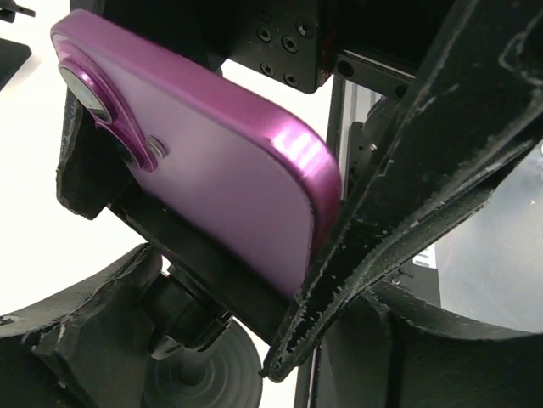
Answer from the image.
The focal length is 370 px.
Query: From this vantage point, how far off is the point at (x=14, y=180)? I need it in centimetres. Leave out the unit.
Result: 38.3
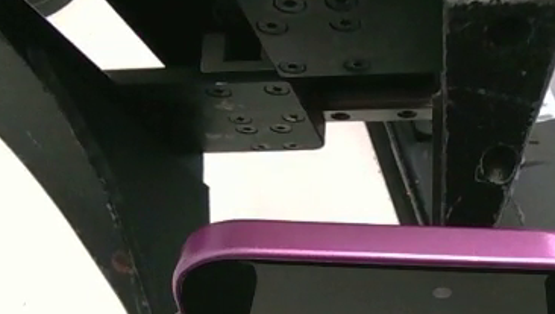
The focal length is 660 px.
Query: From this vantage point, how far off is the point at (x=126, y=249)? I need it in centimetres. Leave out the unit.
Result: 16.6
